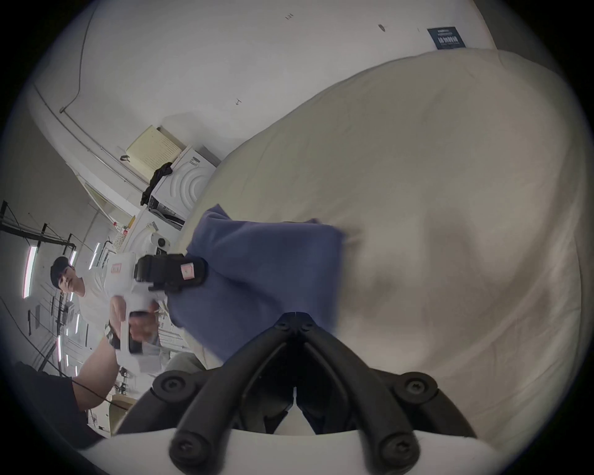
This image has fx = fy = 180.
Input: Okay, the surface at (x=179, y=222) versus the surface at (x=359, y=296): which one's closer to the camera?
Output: surface at (x=359, y=296)
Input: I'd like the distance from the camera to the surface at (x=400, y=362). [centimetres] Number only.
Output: 9.3
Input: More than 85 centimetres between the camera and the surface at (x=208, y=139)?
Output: yes
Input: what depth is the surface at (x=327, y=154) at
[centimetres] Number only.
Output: 29.7
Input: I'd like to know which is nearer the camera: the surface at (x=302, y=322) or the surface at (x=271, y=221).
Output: surface at (x=302, y=322)
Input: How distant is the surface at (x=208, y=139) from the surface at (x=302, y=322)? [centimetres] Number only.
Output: 167.5
